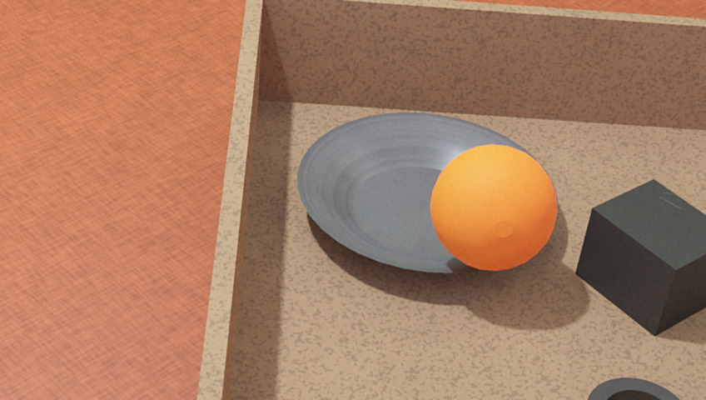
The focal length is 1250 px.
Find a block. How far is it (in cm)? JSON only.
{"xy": [647, 256], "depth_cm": 60.8}
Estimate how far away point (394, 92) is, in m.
0.755
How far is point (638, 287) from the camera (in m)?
0.620
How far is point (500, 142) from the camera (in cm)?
71.2
